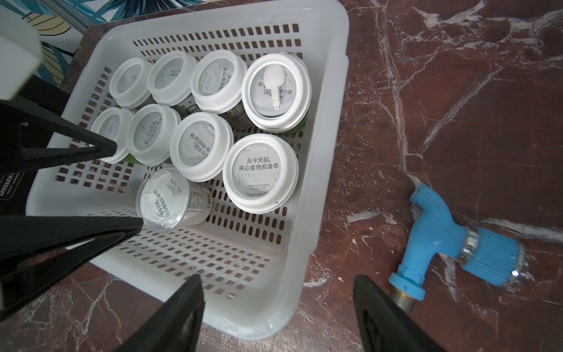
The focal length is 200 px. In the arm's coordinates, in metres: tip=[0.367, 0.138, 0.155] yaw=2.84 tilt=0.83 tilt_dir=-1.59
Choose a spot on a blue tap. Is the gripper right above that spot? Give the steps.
Blue tap: at (435, 231)
Where the gripper would land: (294, 275)
Gap right in the image ≈ 0.113 m
Gap up in the image ≈ 0.029 m
Image right, in the arm's axes = (cos(yaw), sin(yaw)) = (cos(2.84), sin(2.84)) = (-0.955, 0.297)
Image up, in the arm's axes = (-sin(yaw), cos(yaw)) = (-0.297, -0.955)
Move = gap right * image right + gap up * image up = 0.113 * (-0.955, 0.297) + 0.029 * (-0.297, -0.955) = (-0.117, 0.006) m
New position = tip + move = (0.367, 0.138) + (-0.117, 0.006) = (0.250, 0.144) m
Length of the move = sqrt((-0.117)^2 + 0.006^2) = 0.117 m
Lined up (within 0.02 m)? 0.117 >= 0.02, so no
